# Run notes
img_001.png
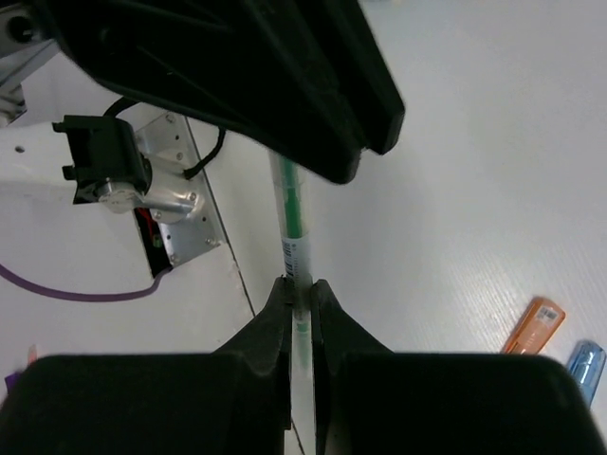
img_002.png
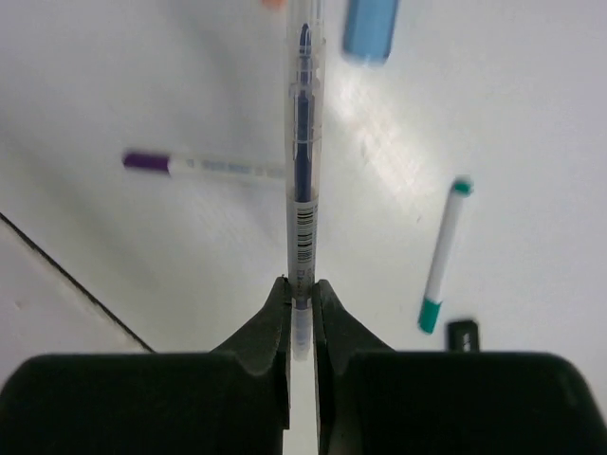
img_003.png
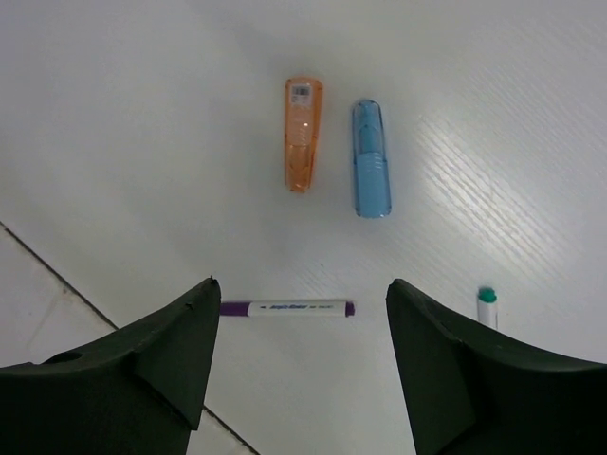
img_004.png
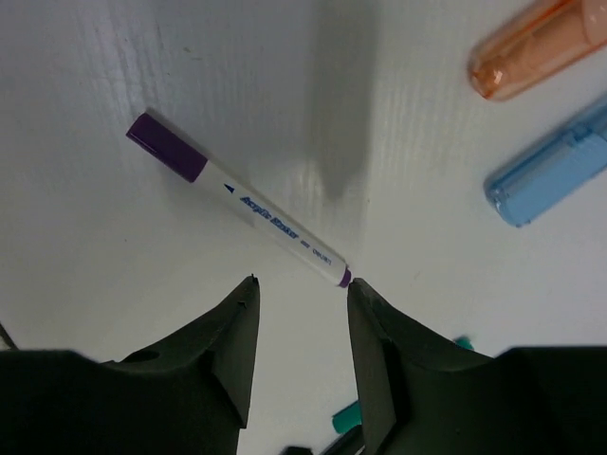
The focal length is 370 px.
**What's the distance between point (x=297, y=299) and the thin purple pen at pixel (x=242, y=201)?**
0.070 m.

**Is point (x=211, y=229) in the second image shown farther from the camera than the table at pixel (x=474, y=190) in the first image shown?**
No.

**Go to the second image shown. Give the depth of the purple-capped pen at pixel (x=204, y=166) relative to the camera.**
0.248 m.

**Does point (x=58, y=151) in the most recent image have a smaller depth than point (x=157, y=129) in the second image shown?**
Yes.

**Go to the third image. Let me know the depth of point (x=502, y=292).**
0.284 m.

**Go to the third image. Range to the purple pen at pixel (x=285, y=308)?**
0.325 m.

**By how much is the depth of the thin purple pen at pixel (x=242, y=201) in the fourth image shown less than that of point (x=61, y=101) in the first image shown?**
0.416 m.

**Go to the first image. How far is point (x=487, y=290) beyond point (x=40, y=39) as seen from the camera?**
0.273 m.

